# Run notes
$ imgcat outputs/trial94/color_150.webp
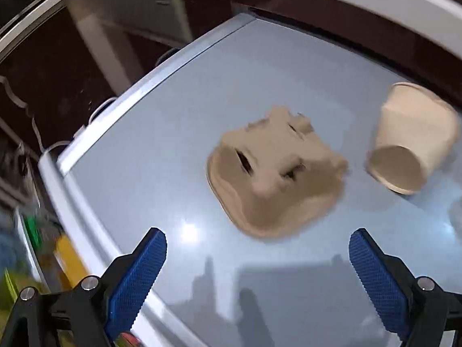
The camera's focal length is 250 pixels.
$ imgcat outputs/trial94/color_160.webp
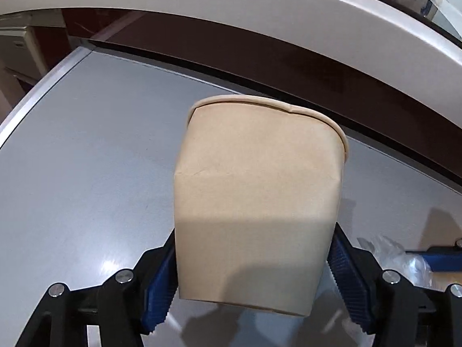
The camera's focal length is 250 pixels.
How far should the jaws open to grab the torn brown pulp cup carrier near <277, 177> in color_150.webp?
About 0.092 metres.
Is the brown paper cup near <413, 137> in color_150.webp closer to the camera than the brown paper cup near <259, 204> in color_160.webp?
No.
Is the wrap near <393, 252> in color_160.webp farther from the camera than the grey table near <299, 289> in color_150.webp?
No.
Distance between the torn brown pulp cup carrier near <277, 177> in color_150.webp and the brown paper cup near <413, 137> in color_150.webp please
About 0.110 metres.
